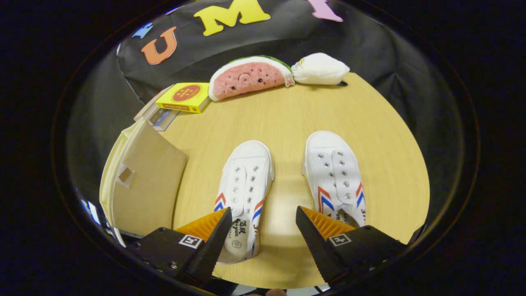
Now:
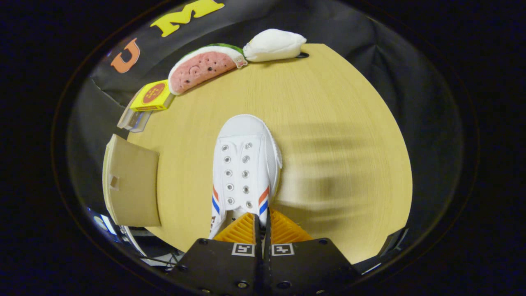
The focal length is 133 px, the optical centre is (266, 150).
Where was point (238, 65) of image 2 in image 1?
[287, 84]
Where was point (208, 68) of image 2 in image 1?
[259, 79]
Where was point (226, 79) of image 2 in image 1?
[273, 95]
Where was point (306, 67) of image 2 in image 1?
[349, 96]
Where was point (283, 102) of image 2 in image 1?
[339, 123]
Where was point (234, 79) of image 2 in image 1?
[281, 96]
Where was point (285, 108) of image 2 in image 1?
[342, 129]
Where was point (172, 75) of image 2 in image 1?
[217, 77]
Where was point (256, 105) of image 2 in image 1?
[316, 123]
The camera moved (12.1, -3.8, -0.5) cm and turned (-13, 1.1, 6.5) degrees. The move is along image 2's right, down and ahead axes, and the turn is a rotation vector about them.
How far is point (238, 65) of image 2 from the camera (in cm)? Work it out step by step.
Match in image 1: (287, 84)
Lens distortion: too large to triangulate
Depth ≈ 33.9 cm
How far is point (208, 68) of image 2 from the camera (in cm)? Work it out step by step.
Match in image 1: (259, 79)
Lens distortion: too large to triangulate
Depth ≈ 31.5 cm
